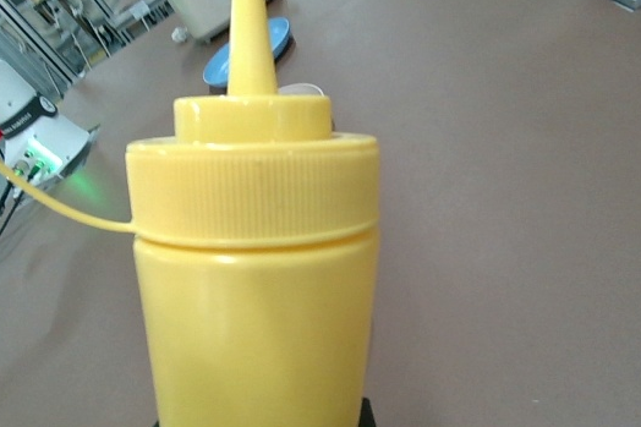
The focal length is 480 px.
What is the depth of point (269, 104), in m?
0.08
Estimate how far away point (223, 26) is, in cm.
113.5
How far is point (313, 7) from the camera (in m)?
0.95
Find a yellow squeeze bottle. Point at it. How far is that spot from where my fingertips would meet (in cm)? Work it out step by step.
Where the fingertips would meet: pixel (273, 423), depth ≈ 16.4 cm
Yellow squeeze bottle: pixel (255, 204), depth ≈ 8.1 cm
Forward = object depth - fingertip depth = 8.1 - 16.4 = -8.3 cm
Right of the fingertips ≈ 0.2 cm
Down from the fingertips ≈ -6.8 cm
Total distance = sqrt(forward^2 + right^2 + down^2) = sqrt((-8.3)^2 + 0.2^2 + (-6.8)^2) = 10.7 cm
